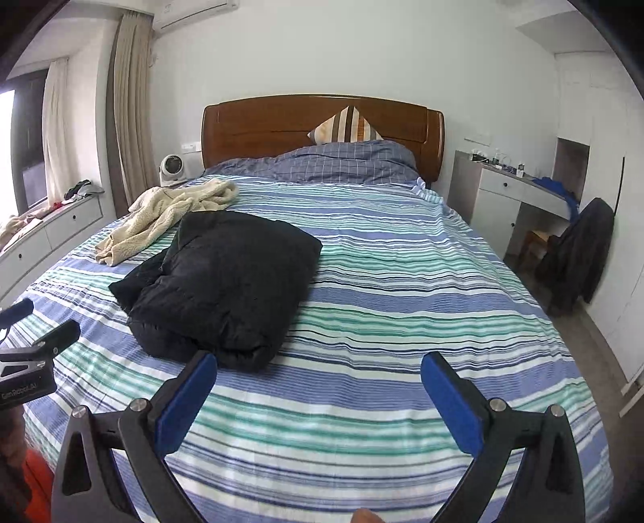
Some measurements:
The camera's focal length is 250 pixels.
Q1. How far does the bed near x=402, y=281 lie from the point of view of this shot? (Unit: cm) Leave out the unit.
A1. 51.7

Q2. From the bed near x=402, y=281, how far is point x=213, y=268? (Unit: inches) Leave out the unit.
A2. 15.1

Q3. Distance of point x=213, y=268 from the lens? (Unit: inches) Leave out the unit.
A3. 11.9

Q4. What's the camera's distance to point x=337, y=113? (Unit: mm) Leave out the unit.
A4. 1438

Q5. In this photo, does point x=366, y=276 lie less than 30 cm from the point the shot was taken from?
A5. No

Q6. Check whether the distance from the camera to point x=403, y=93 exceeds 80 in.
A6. No

